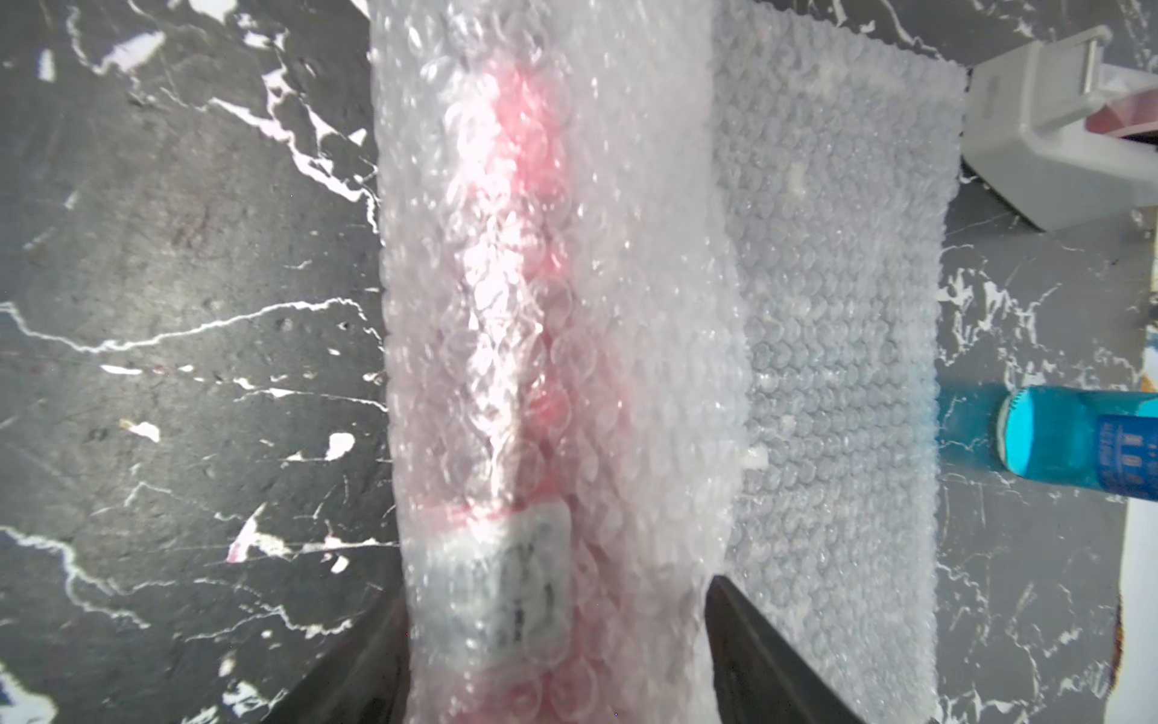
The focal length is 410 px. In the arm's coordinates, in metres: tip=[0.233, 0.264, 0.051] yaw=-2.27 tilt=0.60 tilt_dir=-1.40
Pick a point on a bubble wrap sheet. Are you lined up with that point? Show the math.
Bubble wrap sheet: at (838, 114)
Going straight down, the gripper lands at: (514, 528)
Error right in the picture ~ 0.146 m
Error up in the picture ~ 0.156 m
Picture right, in the arm's axes = (cos(yaw), sin(yaw)) = (cos(-2.27), sin(-2.27)) = (-0.644, -0.765)
Picture up, in the arm's axes = (-sin(yaw), cos(yaw)) = (0.765, -0.644)
Move = error right * picture right + error up * picture up = 0.146 * (-0.644, -0.765) + 0.156 * (0.765, -0.644) = (0.025, -0.212) m
Target = tip + move = (0.233, 0.264) + (0.025, -0.212) = (0.258, 0.052) m
Distance to move = sqrt(0.025**2 + (-0.212)**2) = 0.213 m
Lined up (within 0.02 m)? 0.213 >= 0.02, so no
